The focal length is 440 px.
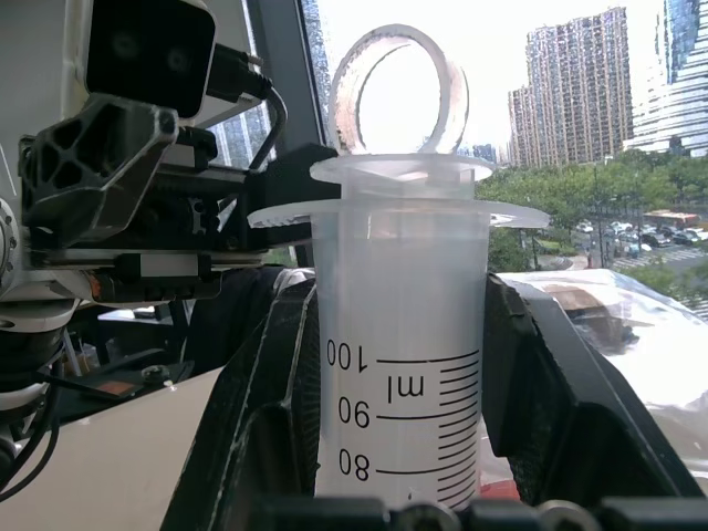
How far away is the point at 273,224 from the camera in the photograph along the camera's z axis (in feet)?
0.289

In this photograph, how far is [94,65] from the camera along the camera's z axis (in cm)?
13.2

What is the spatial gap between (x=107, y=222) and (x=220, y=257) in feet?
0.159

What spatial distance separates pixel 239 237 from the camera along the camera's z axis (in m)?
0.158

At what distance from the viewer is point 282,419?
60 millimetres

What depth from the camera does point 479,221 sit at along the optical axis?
8.3cm

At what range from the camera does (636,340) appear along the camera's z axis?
0.395 meters

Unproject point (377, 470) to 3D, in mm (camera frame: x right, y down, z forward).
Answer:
(5, 39, 83)

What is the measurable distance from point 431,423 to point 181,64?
14.2 centimetres

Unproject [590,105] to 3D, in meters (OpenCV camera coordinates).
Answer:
(0.500, -0.332, 0.898)

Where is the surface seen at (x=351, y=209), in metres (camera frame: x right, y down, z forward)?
(0.000, -0.010, 0.081)

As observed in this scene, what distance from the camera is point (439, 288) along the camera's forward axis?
80mm

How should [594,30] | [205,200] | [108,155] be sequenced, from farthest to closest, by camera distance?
[594,30], [205,200], [108,155]

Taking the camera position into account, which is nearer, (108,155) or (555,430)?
(555,430)

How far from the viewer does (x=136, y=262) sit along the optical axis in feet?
0.423

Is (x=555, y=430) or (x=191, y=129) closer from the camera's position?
(x=555, y=430)

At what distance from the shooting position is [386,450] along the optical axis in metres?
0.082

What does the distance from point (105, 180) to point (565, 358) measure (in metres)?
0.103

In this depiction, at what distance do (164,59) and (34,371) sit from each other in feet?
0.696

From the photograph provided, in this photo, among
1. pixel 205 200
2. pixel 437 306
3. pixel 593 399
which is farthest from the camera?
pixel 205 200

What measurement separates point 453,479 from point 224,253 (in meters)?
0.106

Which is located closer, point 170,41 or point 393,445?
point 393,445

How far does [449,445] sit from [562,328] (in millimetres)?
32
